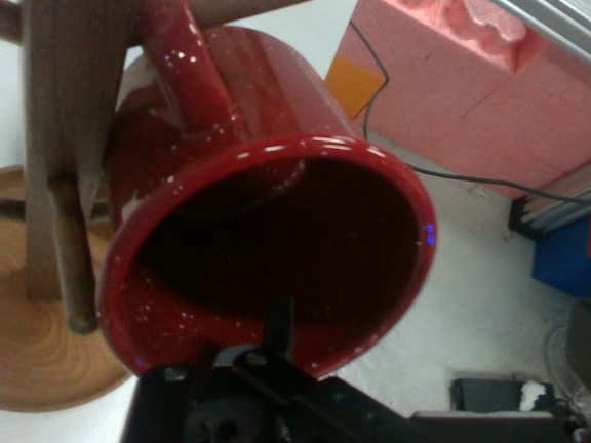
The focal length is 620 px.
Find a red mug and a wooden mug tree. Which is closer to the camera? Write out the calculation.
Red mug: at (251, 199), depth ~ 26.8 cm
Wooden mug tree: at (72, 25), depth ~ 14.2 cm
Compare the depths: 14.2 < 26.8
Closer to the camera: wooden mug tree
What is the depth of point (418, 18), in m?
0.96
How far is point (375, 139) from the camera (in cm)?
123.9
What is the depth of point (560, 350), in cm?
123.7
